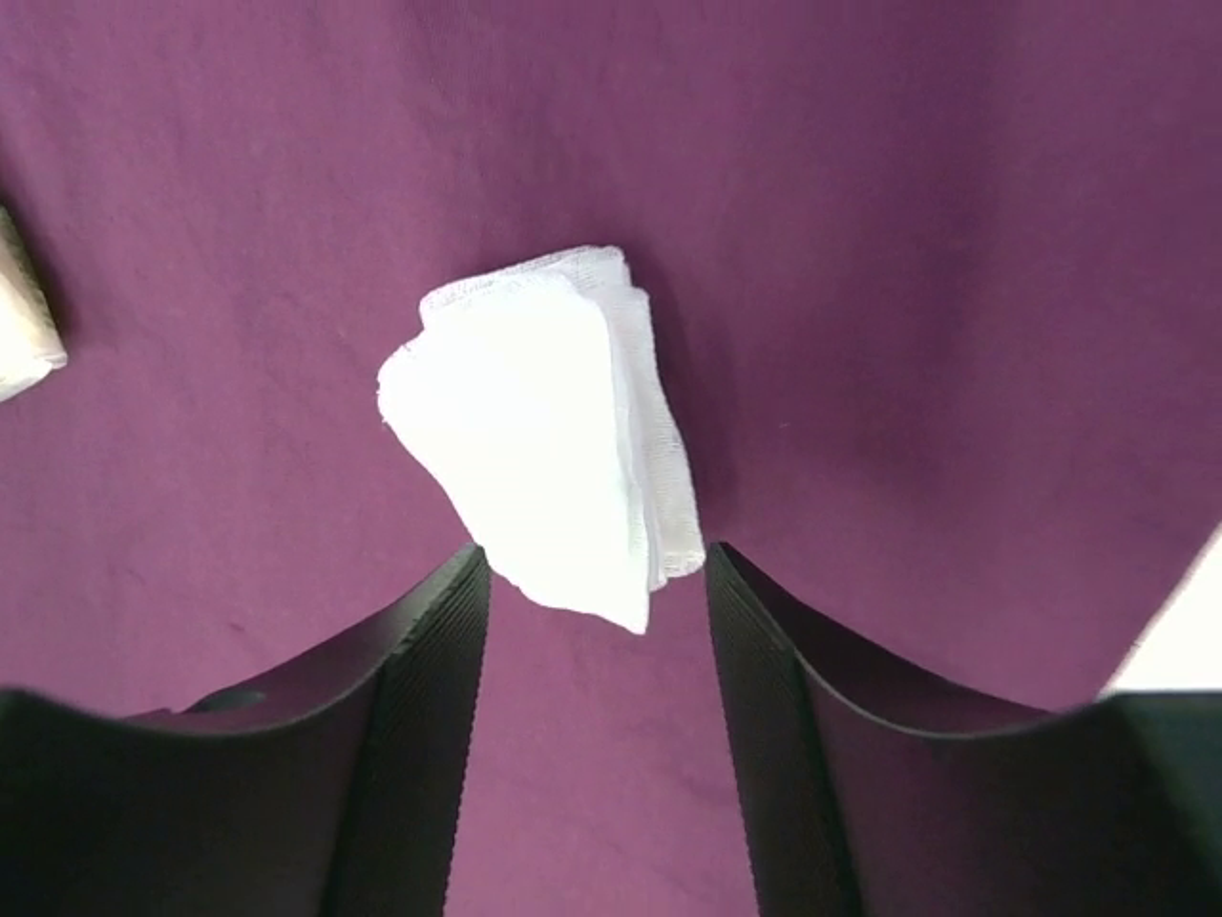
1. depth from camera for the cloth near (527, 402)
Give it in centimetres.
15.5 cm
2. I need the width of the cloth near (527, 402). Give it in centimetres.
5.5 cm
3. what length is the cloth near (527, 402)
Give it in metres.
0.078 m
